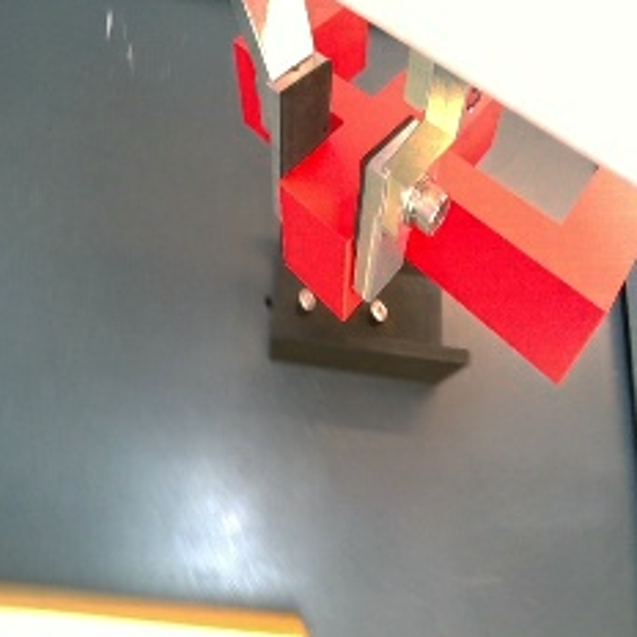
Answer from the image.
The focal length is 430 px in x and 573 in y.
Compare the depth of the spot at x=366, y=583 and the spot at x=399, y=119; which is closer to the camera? The spot at x=399, y=119.
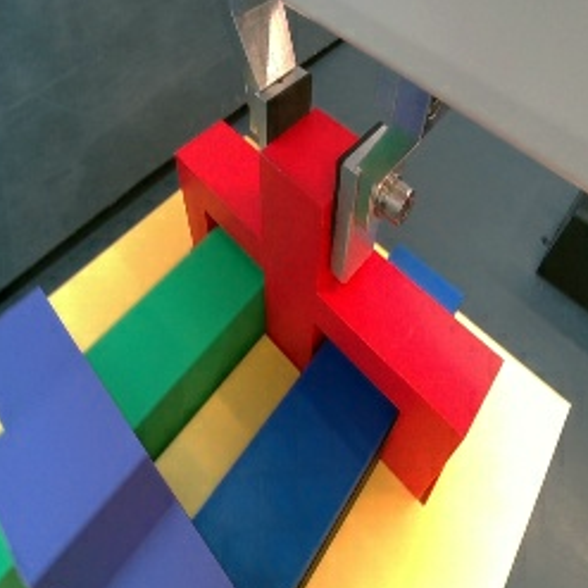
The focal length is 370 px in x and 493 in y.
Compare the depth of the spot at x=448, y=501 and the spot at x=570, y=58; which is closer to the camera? The spot at x=570, y=58.
